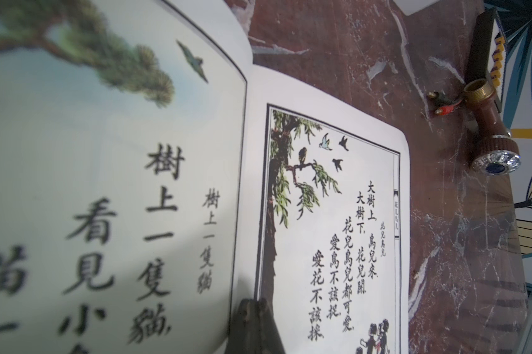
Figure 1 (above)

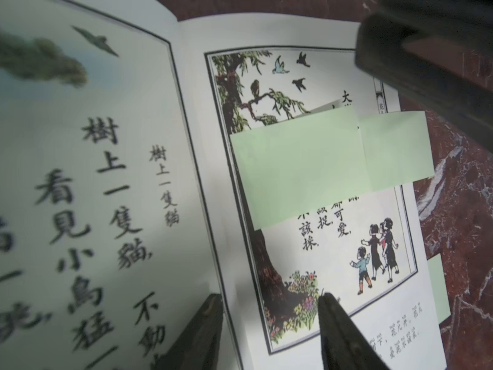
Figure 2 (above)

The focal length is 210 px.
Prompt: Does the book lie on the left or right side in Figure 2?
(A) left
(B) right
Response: A

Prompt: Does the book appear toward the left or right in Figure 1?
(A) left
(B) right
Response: A

